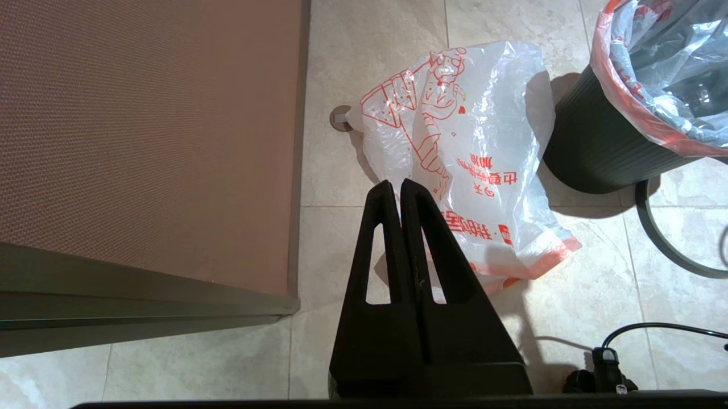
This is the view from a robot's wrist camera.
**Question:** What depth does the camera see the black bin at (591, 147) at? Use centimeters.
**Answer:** 58.8 cm or so.

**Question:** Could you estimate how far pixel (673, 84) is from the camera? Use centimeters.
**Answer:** About 58.4 cm from the camera.

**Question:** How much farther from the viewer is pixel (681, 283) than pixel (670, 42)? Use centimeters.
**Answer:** Looks like 9.2 cm.

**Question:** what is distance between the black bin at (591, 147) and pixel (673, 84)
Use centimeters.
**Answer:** Somewhere around 16.2 cm.

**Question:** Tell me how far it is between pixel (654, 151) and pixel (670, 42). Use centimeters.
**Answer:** Straight line: 19.8 cm.

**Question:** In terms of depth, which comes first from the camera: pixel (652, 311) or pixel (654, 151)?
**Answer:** It looks like pixel (654, 151) is nearer.

